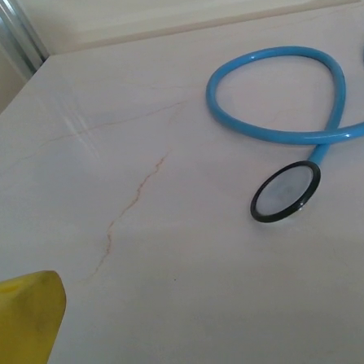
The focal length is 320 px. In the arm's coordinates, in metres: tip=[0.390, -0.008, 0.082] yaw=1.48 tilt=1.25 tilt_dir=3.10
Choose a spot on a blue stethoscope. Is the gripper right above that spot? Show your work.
Blue stethoscope: at (279, 136)
Going straight down, the gripper lands at: (250, 355)
Error right in the image ≈ 0.030 m
Error up in the image ≈ 0.127 m
Image right, in the arm's axes = (cos(yaw), sin(yaw)) = (cos(1.48), sin(1.48)) = (0.091, 0.996)
Image up, in the arm's axes = (-sin(yaw), cos(yaw)) = (-0.996, 0.091)
Move = error right × image right + error up × image up = 0.030 × (0.091, 0.996) + 0.127 × (-0.996, 0.091) = (-0.124, 0.041) m
Goal = tip + move = (0.390, -0.008) + (-0.124, 0.041) = (0.266, 0.033) m
Distance to move = √((-0.124)² + 0.041²) = 0.131 m
Lined up (within 0.02 m)? 0.131 ≥ 0.02, so no
